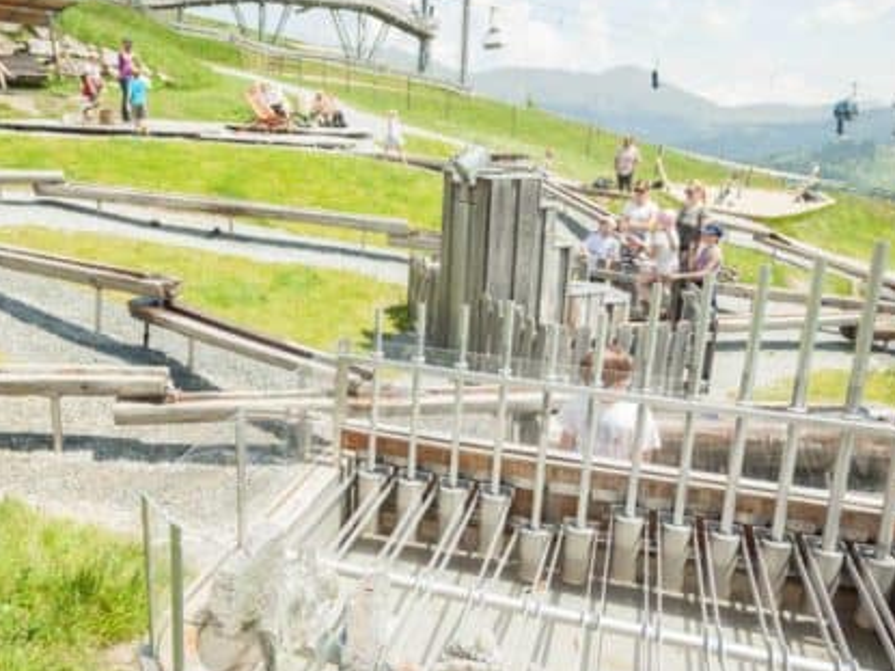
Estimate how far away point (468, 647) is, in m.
3.64
